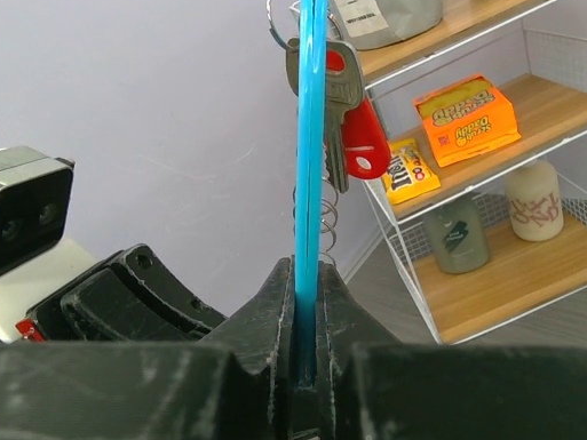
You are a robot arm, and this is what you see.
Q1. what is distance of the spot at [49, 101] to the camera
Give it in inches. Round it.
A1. Somewhere near 22 in.

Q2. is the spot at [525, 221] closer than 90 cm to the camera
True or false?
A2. True.

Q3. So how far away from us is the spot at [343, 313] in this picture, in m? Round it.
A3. Roughly 0.10 m.

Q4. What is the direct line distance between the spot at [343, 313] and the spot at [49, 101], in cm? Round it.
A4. Somewhere around 57 cm.

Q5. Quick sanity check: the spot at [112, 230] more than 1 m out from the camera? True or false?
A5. False.

